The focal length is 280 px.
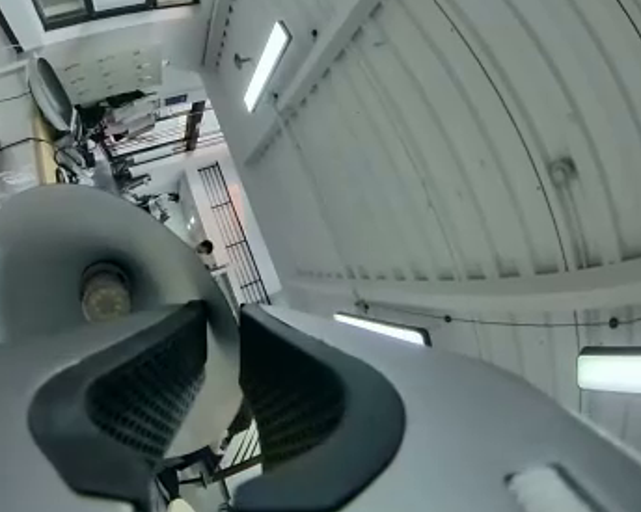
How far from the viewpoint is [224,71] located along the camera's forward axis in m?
10.63

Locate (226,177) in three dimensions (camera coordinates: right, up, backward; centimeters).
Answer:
(-468.6, 387.5, -1345.7)

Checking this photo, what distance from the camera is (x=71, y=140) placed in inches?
112.90

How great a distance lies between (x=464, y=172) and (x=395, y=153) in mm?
1652

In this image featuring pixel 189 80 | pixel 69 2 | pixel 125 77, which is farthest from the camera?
pixel 189 80

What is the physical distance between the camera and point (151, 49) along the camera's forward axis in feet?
22.72

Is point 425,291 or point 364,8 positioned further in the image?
point 425,291

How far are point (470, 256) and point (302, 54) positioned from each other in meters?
6.69

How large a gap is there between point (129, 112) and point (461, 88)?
1234.6 cm

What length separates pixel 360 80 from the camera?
19.690 ft

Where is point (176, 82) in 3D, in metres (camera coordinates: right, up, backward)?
(-6.245, 7.693, -9.857)

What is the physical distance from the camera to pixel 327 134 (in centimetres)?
786.0

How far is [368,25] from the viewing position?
499.2 centimetres

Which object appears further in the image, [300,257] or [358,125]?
[300,257]

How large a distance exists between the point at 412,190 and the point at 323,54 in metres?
3.87

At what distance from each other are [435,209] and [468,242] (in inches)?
38.63

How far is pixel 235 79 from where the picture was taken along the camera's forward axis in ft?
33.07

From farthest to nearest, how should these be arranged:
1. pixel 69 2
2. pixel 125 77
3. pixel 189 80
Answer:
pixel 189 80 → pixel 125 77 → pixel 69 2

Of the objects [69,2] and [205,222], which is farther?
[205,222]

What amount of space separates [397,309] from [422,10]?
292.28 inches

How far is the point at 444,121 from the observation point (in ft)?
16.92

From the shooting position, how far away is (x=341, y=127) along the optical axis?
23.860 ft

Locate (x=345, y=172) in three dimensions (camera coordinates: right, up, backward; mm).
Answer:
(785, 2319, -8031)
